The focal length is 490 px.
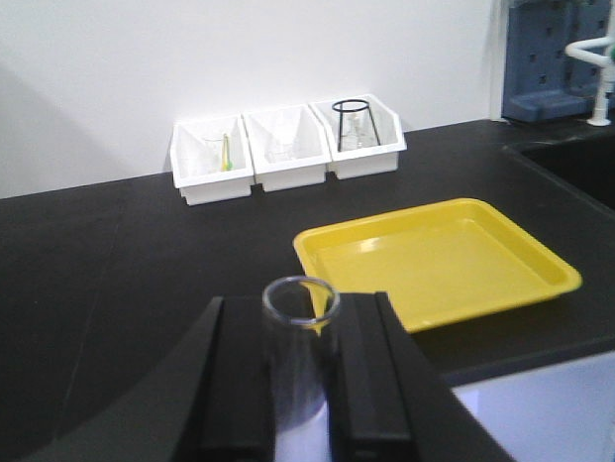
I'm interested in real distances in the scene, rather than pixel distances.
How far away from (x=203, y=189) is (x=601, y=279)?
2.268ft

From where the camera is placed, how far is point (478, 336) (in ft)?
2.02

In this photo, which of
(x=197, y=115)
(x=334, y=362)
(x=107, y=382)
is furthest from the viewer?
(x=197, y=115)

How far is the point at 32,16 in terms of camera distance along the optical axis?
0.95 meters

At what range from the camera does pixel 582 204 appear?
850mm

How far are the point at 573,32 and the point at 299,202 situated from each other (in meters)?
0.81

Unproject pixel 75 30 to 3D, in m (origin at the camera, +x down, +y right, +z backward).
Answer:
(-0.411, -0.474, -0.980)

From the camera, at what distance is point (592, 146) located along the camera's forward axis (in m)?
1.10

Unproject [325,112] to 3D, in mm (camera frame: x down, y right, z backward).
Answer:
(-280, 43, -1146)

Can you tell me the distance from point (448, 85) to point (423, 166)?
285 mm

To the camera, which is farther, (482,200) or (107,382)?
(482,200)

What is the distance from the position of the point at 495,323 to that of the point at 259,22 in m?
0.78

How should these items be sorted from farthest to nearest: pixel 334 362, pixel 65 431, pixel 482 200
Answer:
1. pixel 482 200
2. pixel 65 431
3. pixel 334 362

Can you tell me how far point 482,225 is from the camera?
81.1 cm

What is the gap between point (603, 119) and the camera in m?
1.15

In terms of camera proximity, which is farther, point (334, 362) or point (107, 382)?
point (107, 382)

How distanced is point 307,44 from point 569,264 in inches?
27.77

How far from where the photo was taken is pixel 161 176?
113.9 cm

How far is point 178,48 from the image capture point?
1035 millimetres

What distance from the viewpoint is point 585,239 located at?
765 mm

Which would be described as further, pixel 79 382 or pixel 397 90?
pixel 397 90

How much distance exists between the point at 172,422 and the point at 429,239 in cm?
75.6

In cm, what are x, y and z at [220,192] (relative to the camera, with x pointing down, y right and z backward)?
(-7.8, -17.7, -98.7)
